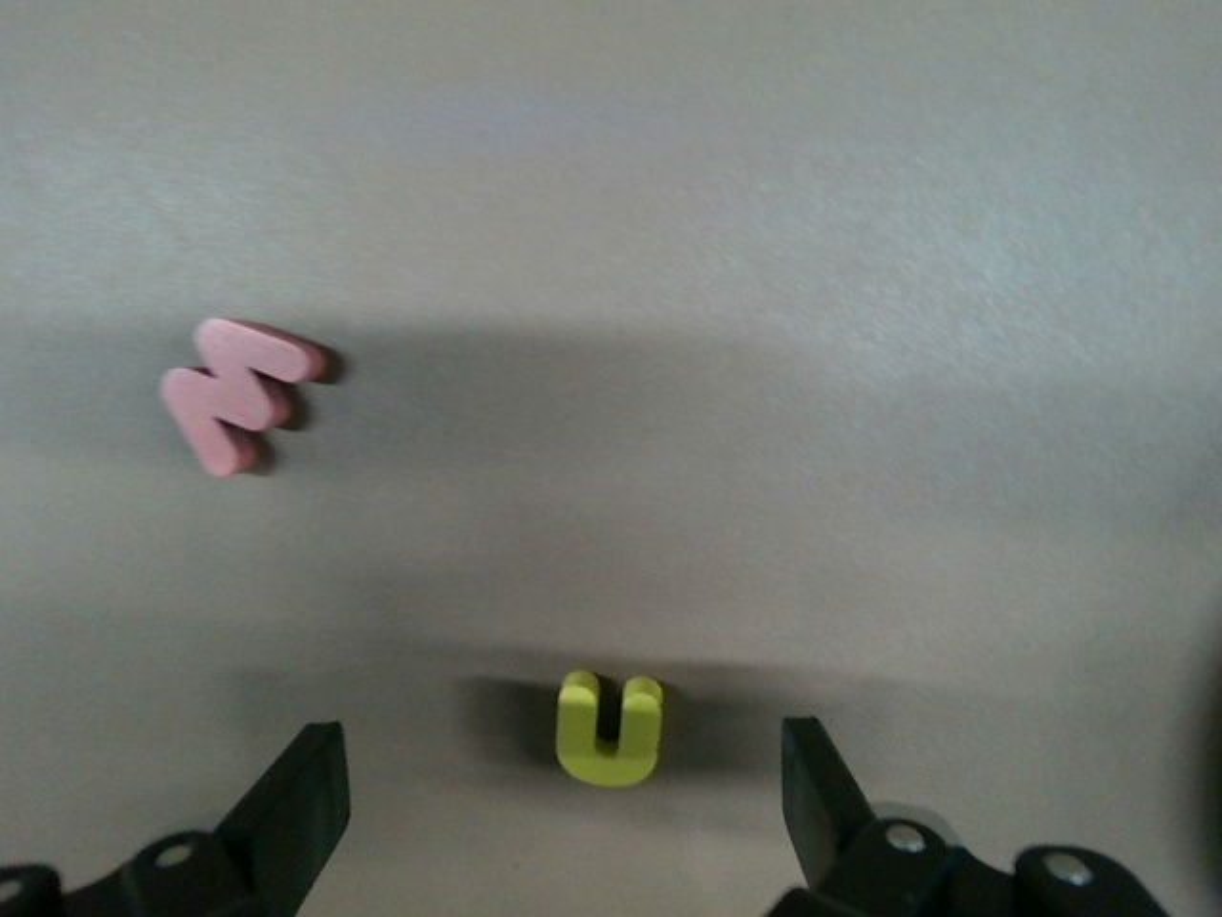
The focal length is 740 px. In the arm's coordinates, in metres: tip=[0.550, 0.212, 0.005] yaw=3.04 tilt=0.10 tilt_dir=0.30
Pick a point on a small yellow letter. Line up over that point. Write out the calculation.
Small yellow letter: at (610, 765)
Where the gripper would land: (567, 726)
Gap right in the picture ≈ 0.010 m
Gap up in the picture ≈ -0.009 m
Picture right, in the arm's axes = (cos(yaw), sin(yaw)) = (cos(3.04), sin(3.04)) = (-0.995, 0.101)
Picture up, in the arm's axes = (-sin(yaw), cos(yaw)) = (-0.101, -0.995)
Move = gap right * picture right + gap up * picture up = 0.010 * (-0.995, 0.101) + (-0.009) * (-0.101, -0.995) = (-0.009, 0.010) m
Target = tip + move = (0.550, 0.212) + (-0.009, 0.010) = (0.541, 0.222) m
Distance to move = sqrt((-0.009)^2 + 0.010^2) = 0.013 m
Already lined up (within 0.02 m)? 0.013 < 0.02, so yes
